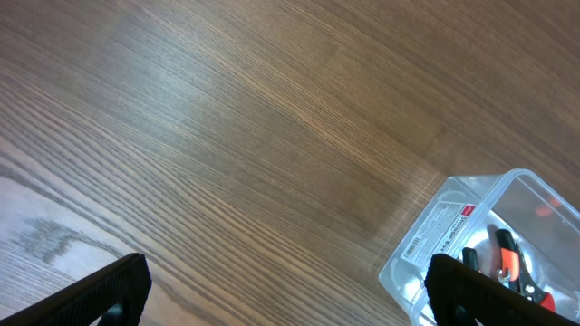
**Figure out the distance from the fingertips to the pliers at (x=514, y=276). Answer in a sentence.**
Right now, the pliers at (x=514, y=276) is 39.9 centimeters from the gripper tips.

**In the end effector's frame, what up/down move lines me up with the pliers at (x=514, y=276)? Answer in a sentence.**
In gripper coordinates, the vertical correction needed to align with the pliers at (x=514, y=276) is 21.3 centimeters down.

